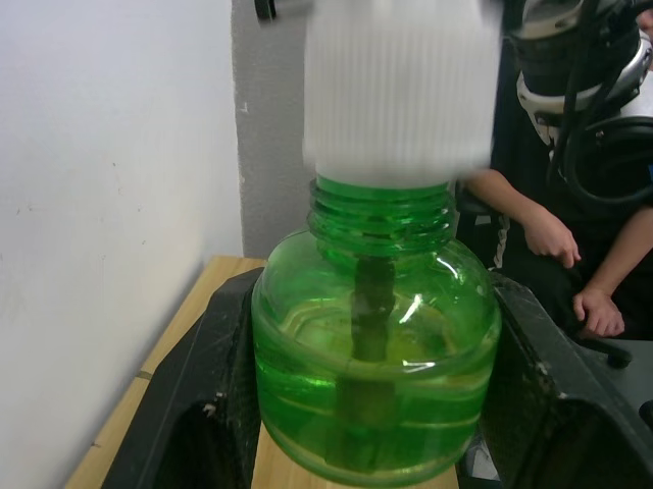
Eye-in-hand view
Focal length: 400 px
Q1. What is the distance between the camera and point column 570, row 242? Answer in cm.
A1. 85.3

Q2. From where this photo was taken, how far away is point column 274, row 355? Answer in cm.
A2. 6.5

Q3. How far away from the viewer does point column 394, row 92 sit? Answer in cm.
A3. 5.6

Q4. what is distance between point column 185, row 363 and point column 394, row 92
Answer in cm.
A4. 5.1

